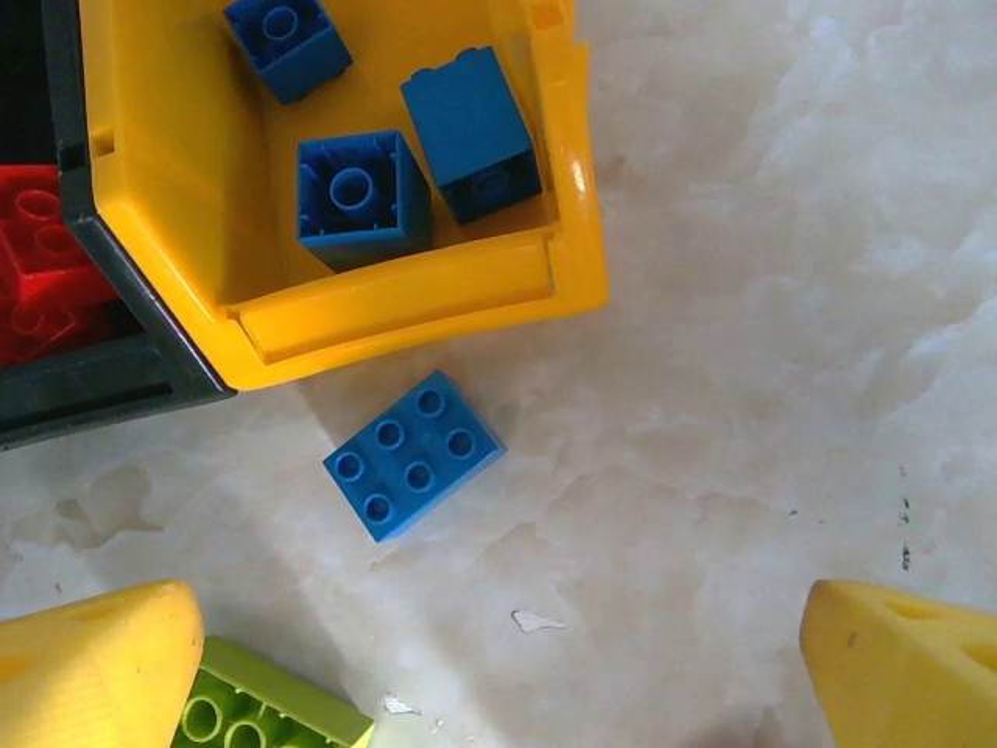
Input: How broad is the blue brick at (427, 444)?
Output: 31 millimetres
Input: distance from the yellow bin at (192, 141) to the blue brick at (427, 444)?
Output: 116 millimetres
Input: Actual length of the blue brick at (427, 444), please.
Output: 47 millimetres
